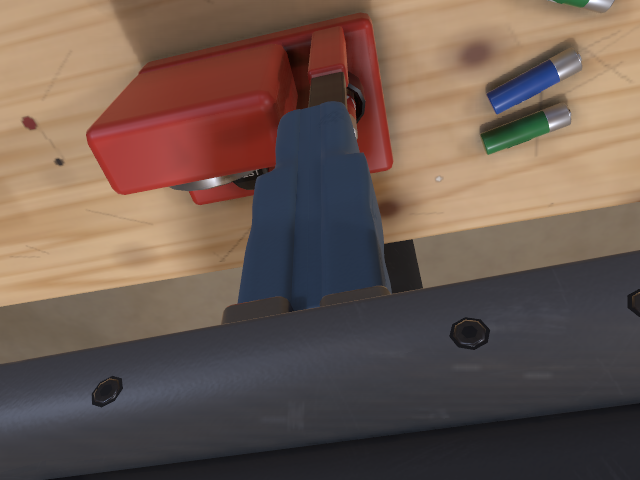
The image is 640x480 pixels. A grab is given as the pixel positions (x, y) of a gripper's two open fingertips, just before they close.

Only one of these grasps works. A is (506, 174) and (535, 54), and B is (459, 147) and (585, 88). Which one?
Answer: B

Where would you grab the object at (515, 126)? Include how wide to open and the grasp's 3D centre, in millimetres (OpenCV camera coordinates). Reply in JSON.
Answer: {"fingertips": [[466, 139], [579, 110]], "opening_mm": 65, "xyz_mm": [121, -69, 302]}

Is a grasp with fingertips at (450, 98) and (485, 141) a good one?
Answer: No

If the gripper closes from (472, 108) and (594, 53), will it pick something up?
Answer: Yes

